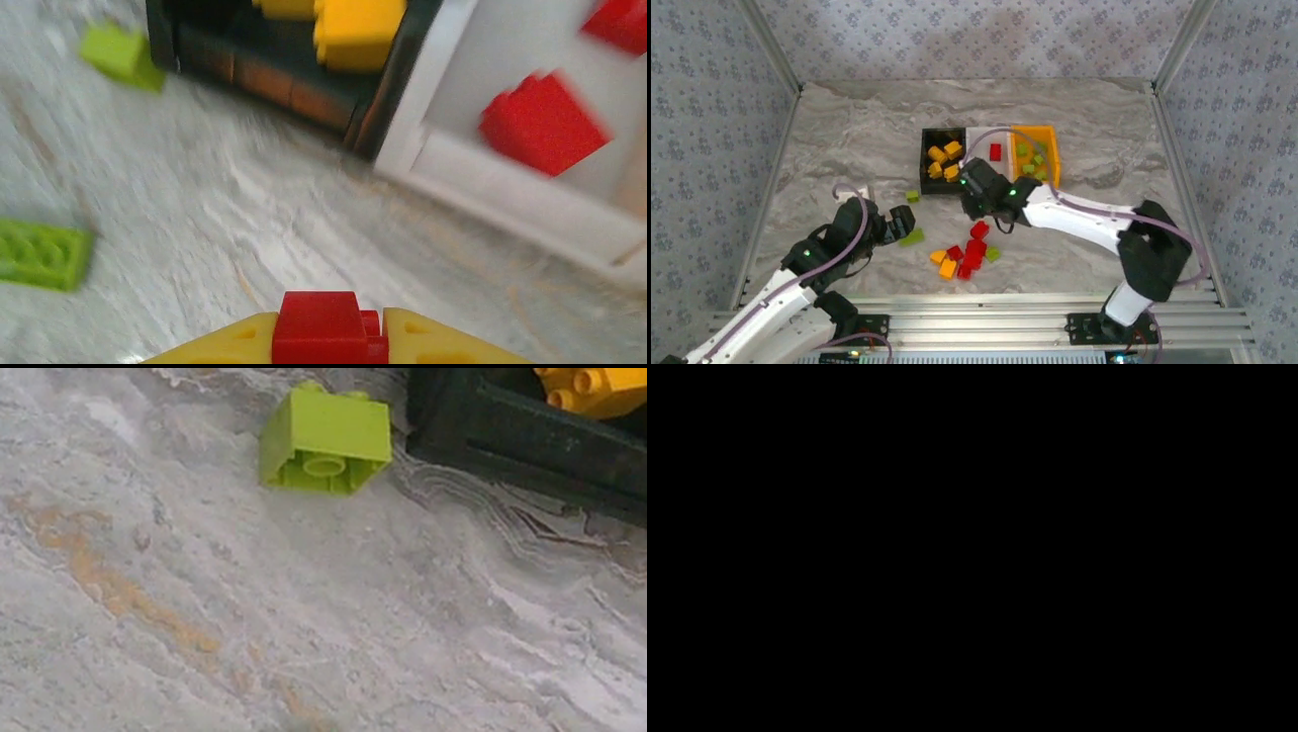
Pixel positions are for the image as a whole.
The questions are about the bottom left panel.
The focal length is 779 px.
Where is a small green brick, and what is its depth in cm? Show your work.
Position in the image: (329, 442)
Edges: (264, 431), (392, 448)
Apparent size = √((392 - 264)² + (448 - 431)²) = 129 px
True size ≈ 4.0 cm
Distance from the camera = focal length × true size / apparent size = 779 × 4.0 / 129 = 24.2 cm
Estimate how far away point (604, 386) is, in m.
0.28
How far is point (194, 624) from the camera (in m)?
0.23
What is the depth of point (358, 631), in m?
0.25
